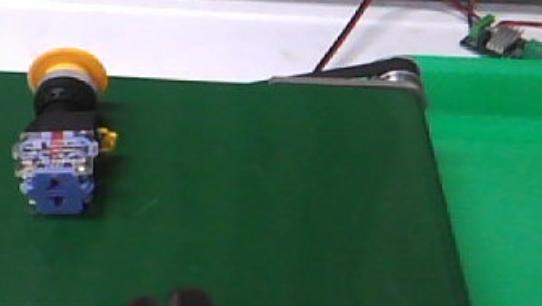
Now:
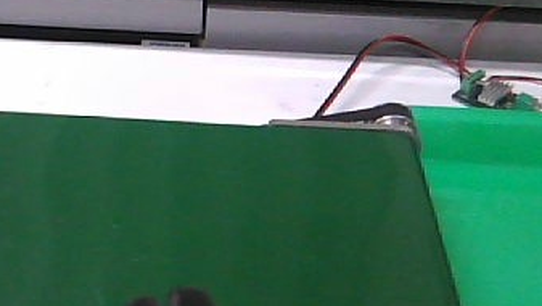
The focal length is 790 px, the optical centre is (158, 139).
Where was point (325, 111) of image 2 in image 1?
[327, 65]
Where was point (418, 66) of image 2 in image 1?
[426, 10]
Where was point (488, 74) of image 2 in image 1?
[497, 20]
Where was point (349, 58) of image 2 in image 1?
[355, 3]
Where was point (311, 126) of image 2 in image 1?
[312, 83]
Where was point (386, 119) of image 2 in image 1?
[390, 75]
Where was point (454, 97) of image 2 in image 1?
[462, 44]
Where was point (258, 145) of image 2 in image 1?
[259, 105]
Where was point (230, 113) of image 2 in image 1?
[231, 63]
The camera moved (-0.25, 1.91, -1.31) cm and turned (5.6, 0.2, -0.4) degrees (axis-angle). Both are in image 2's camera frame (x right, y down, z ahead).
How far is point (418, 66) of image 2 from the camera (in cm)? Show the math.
Same point in image 1: (426, 10)
Lens distortion: small
With the camera's turn undone = (426, 10) rotated by (-5.6, -0.2, 0.4) degrees = (421, 90)
Shift in y = 90 - 66 = 24 px
Pixels from centre = 90 - 139 = -49 px
Depth = (focal length * move down - pixels from centre * move ahead) / shift = (790 * 1.91 - (-49) * (-1.31)) / 24 = (1508.9 - 64.19) / 24 = 1444.71 / 24 = 60.2 cm
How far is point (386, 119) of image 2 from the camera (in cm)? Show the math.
Same point in image 1: (390, 75)
Lens distortion: small
With the camera's turn undone = (390, 75) rotated by (-5.6, -0.2, 0.4) degrees = (386, 154)
Shift in y = 154 - 119 = 35 px
Pixels from centre = 154 - 139 = 15 px
Depth = (focal length * move down - pixels from centre * move ahead) / shift = (790 * 1.91 - 15 * (-1.31)) / 35 = (1508.9 - (-19.65)) / 35 = 1528.55 / 35 = 43.7 cm
